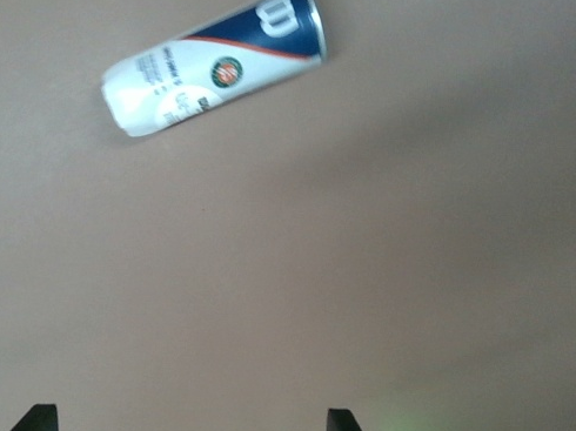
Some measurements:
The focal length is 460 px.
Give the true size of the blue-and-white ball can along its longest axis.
Around 21.0 cm.
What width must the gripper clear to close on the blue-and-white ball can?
Around 7.0 cm.
